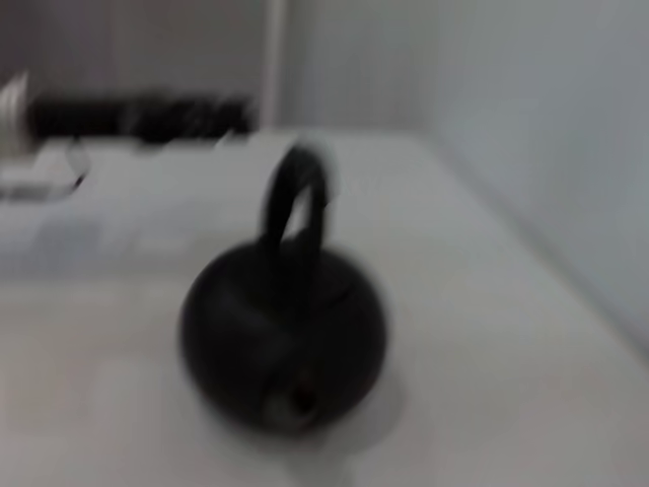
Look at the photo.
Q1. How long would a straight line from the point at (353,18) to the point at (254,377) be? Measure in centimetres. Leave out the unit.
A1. 81.7

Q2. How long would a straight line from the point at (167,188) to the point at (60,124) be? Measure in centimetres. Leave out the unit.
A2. 20.8

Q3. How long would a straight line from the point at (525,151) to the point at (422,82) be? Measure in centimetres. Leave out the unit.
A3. 24.2

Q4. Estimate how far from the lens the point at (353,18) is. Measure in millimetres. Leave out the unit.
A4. 1011

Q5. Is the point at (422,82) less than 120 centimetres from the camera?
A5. Yes.

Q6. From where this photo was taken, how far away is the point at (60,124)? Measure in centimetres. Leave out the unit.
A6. 38.5

